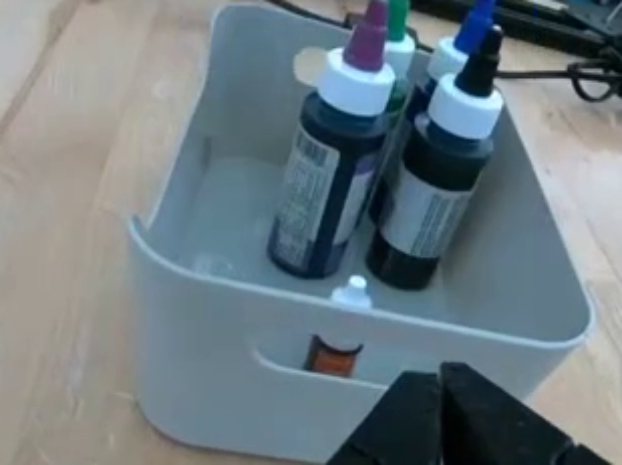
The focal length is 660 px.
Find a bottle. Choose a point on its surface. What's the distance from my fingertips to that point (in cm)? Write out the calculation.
Where the fingertips would meet: pixel (439, 387), depth ~ 10.9 cm
Bottle: pixel (339, 141), depth ~ 24.7 cm
Ahead = object depth - fingertip depth = 24.7 - 10.9 = 13.8 cm
Right of the fingertips ~ -2.5 cm
Down from the fingertips ~ -6.9 cm
Straight-line distance = sqrt(ahead**2 + right**2 + down**2) = sqrt(13.8**2 + (-2.5)**2 + (-6.9)**2) = 15.6 cm
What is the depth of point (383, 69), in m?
0.24
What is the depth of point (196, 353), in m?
0.18
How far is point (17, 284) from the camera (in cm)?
24.5
